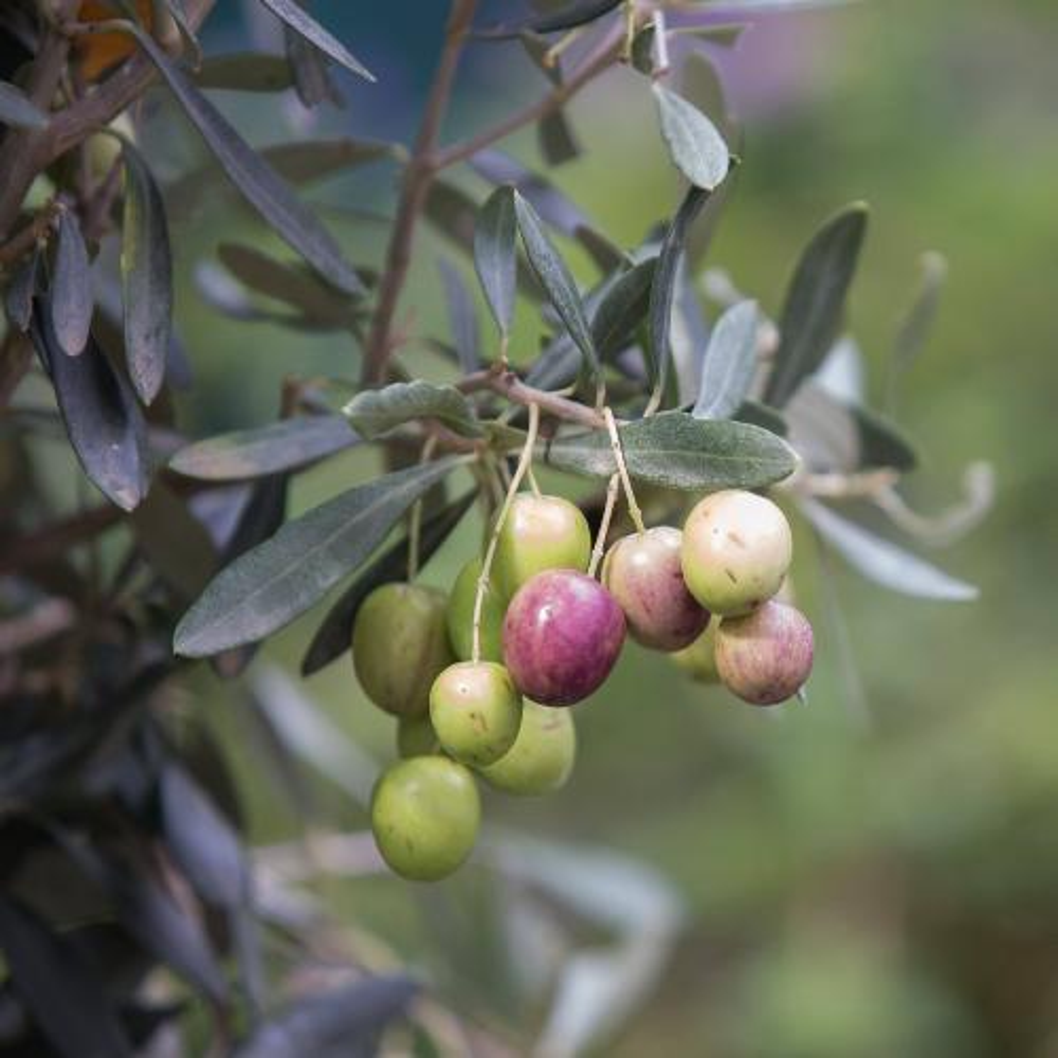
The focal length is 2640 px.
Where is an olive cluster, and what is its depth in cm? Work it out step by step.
Location: (557, 652)
Edge pixels: (375, 788), (786, 534)
Size in the image = √((786 − 375)² + (788 − 534)²) = 483 px
True size ≈ 7.1 cm
Depth = focal length × true size / size in the image = 2640 × 7.1 / 483 = 38.8 cm
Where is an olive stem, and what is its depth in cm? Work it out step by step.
Location: (500, 525)
Edge pixels: (470, 659), (536, 405)
Size in the image = √((536 − 470)² + (659 − 405)²) = 262 px
True size ≈ 3.9 cm
Depth = focal length × true size / size in the image = 2640 × 3.9 / 262 = 39.3 cm
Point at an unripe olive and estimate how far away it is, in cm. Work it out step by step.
Location: (400, 646)
Edge pixels: (396, 714), (405, 585)
Size in the image = √((405 − 396)² + (714 − 585)²) = 129 px
True size ≈ 2.0 cm
Depth = focal length × true size / size in the image = 2640 × 2.0 / 129 = 40.9 cm
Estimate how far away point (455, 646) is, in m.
0.409
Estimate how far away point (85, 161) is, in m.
0.452
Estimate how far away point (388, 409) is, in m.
0.386
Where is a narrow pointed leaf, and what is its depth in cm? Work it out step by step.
Location: (301, 563)
Edge pixels: (176, 650), (458, 460)
Size in the image = √((458 − 176)² + (650 − 460)²) = 340 px
True size ≈ 5.2 cm
Depth = focal length × true size / size in the image = 2640 × 5.2 / 340 = 40.4 cm
